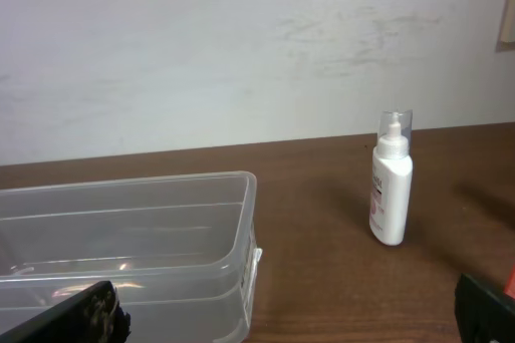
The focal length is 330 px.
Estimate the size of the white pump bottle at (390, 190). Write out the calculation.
True size ≈ 13.6 cm
Edge pixels: (388, 244), (395, 113)
Size in the image = √((395 - 388)² + (244 - 113)²) = 131 px
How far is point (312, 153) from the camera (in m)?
0.563
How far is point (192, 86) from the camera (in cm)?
58.8
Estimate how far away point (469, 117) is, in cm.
59.8
